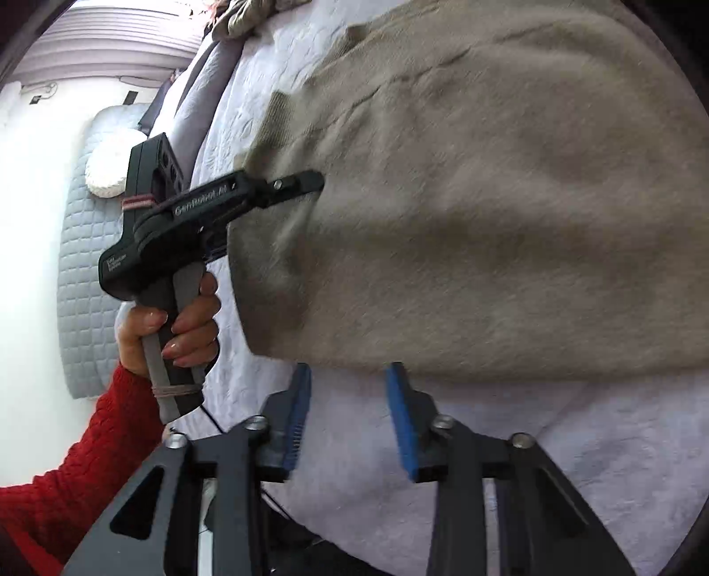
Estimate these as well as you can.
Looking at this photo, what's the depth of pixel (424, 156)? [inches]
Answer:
The depth is 5.1 in.
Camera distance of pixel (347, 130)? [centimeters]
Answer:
Estimated at 16.1 cm.
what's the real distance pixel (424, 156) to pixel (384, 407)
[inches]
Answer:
6.0 in or so.
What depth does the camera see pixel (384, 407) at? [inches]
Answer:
The depth is 6.5 in.
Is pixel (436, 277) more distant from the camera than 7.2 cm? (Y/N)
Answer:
Y
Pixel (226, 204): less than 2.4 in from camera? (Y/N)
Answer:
N
